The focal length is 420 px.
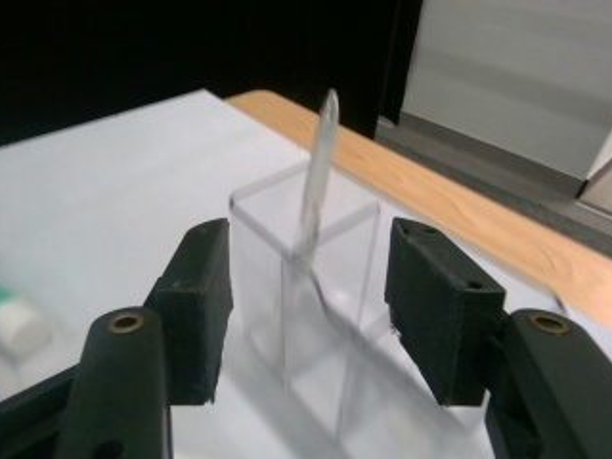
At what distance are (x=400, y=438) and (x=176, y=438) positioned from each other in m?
0.113

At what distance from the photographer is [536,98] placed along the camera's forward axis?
145.2 centimetres

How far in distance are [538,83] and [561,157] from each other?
26.7cm

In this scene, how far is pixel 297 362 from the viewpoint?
7.99 inches

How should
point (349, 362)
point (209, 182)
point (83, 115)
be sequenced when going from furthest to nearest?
point (83, 115), point (209, 182), point (349, 362)

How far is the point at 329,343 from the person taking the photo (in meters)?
0.168

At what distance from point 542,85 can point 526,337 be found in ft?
5.315

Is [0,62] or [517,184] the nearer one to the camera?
[0,62]

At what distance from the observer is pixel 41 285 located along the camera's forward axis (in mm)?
276

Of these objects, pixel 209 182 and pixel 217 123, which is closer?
pixel 209 182

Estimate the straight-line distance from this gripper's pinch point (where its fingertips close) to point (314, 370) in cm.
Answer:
9.9

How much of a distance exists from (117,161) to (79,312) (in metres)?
0.193

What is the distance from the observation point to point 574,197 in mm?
1514

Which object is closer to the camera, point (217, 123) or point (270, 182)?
point (270, 182)

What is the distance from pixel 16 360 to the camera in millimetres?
231

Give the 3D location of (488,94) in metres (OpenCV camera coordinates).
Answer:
(0.656, -0.488, 1.554)

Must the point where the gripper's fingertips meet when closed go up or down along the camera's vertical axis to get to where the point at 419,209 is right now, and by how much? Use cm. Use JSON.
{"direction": "up", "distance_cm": 2.5}

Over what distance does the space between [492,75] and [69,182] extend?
1520 mm

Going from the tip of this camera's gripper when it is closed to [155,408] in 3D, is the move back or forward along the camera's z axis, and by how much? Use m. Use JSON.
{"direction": "back", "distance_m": 0.062}

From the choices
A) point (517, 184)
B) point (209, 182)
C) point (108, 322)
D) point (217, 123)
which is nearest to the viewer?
point (108, 322)

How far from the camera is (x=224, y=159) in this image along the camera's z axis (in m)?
0.415

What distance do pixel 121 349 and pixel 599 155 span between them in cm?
169.1

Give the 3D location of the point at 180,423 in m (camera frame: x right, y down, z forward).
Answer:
(-0.065, 0.101, 0.210)

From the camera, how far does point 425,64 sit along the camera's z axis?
166.8 cm

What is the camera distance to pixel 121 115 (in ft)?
1.571

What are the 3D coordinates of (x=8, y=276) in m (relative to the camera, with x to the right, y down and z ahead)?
(-0.215, 0.034, 0.282)

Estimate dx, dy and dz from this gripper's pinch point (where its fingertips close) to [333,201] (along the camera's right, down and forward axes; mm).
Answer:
(14, -20, 98)
